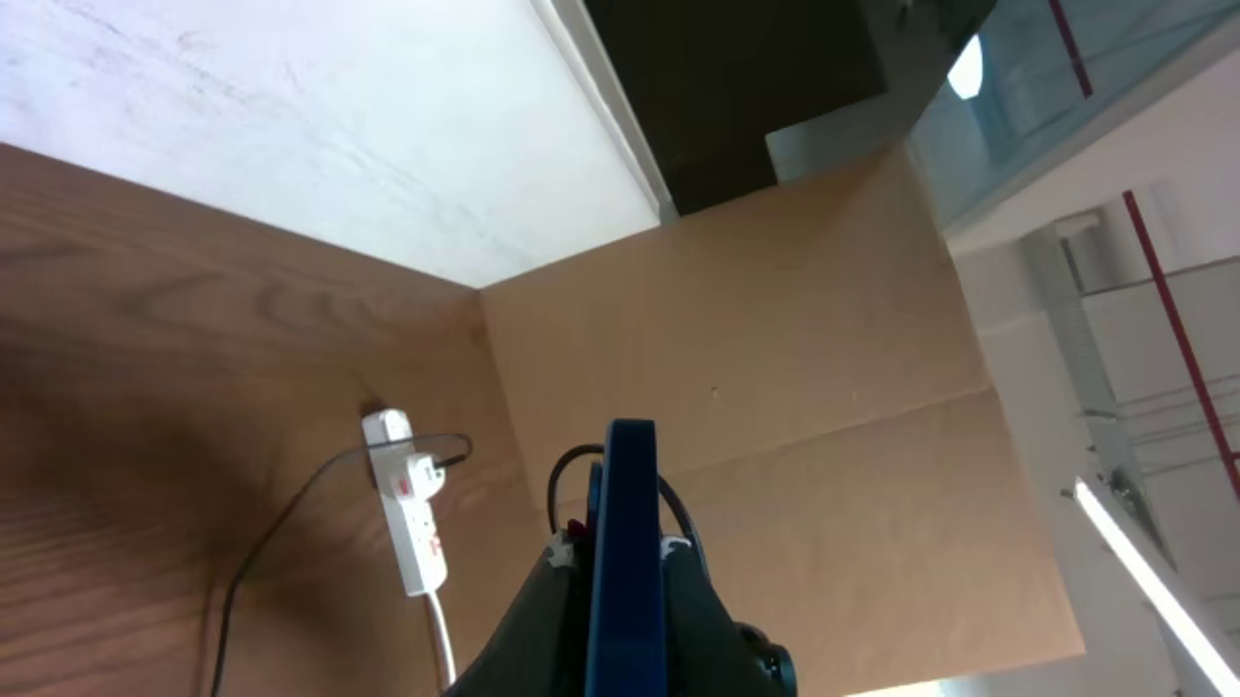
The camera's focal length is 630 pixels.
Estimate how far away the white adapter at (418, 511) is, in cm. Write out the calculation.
True span ≈ 20.6 cm
Opposite edges: (392, 410), (439, 587)
Span in the image = √((439 - 392)² + (587 - 410)²) = 183 px
Distance = focal length · true span / span in the image = 630 · 20.6 / 183 = 70.9 cm
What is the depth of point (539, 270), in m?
1.108
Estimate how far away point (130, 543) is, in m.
0.415
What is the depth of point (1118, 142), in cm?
207.7
